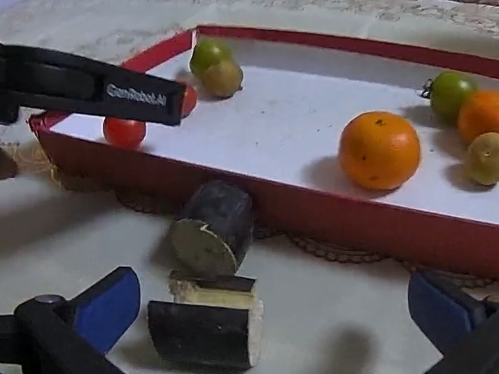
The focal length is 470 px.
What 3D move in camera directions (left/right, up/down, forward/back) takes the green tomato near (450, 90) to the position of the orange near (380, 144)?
62 mm to the left; 37 mm down; 61 mm back
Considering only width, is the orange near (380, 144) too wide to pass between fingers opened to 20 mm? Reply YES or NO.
YES
